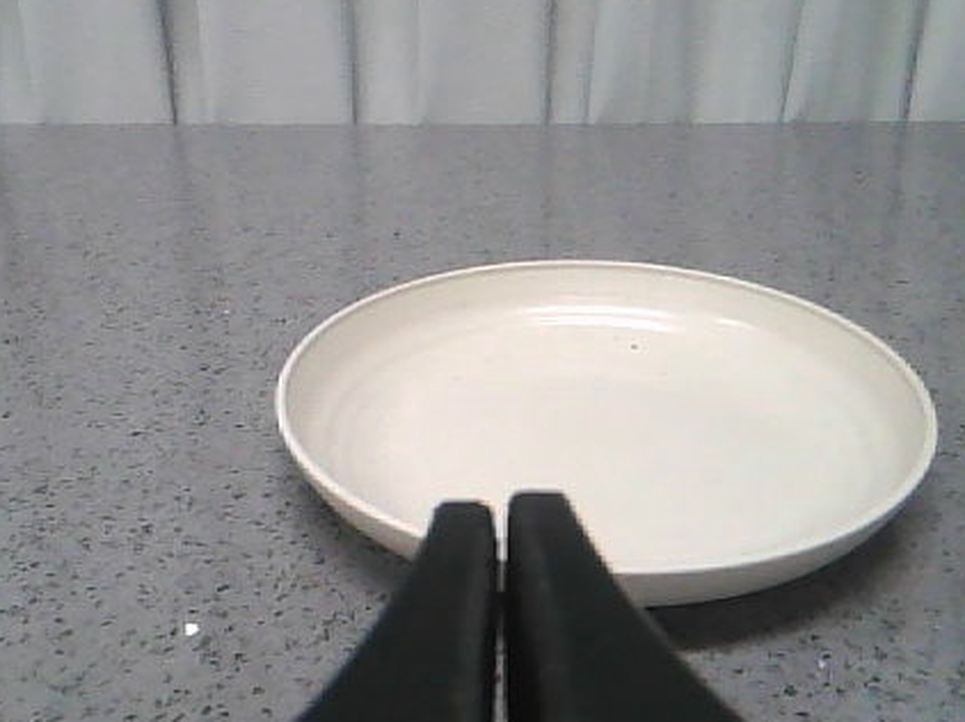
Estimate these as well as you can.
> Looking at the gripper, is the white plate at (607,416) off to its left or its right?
I'm going with right.
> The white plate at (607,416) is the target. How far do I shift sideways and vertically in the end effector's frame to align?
Go 4.2 cm right and 10.3 cm down.
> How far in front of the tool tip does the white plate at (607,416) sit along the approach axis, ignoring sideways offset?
Around 22.8 cm to go.
